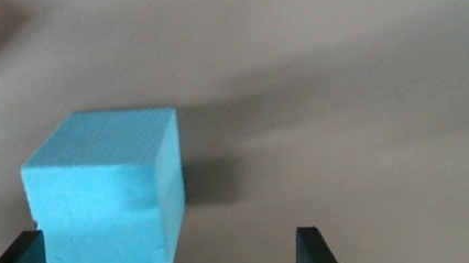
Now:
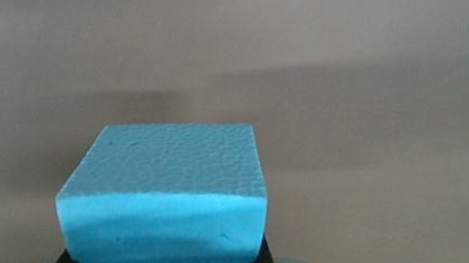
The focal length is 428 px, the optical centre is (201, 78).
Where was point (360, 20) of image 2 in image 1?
[396, 31]
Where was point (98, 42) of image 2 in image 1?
[125, 98]
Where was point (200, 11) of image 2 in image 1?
[224, 50]
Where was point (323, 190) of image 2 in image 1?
[387, 216]
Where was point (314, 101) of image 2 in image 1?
[361, 124]
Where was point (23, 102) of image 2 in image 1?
hidden
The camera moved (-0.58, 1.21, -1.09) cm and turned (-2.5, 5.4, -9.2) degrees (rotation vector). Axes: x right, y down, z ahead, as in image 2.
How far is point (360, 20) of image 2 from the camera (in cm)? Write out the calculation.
In image 1: (396, 31)
Lens distortion: small
Corrected for the turn = (396, 31) rotated by (2.5, -5.4, 9.2) degrees = (356, 42)
Shift in y = 42 − 20 = 22 px
Pixels from centre = 42 − 78 = -36 px
Depth = (focal length × move down − pixels from centre × move ahead) / shift = (428 × 1.21 − (-36) × (-1.09)) / 22 = (517.88 − 39.24) / 22 = 478.64 / 22 = 21.8 cm
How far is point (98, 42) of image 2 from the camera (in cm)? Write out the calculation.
In image 1: (125, 98)
Lens distortion: small
Corrected for the turn = (125, 98) rotated by (2.5, -5.4, 9.2) degrees = (82, 64)
Shift in y = 64 − 42 = 22 px
Pixels from centre = 64 − 78 = -14 px
Depth = (focal length × move down − pixels from centre × move ahead) / shift = (428 × 1.21 − (-14) × (-1.09)) / 22 = (517.88 − 15.26) / 22 = 502.62 / 22 = 22.8 cm
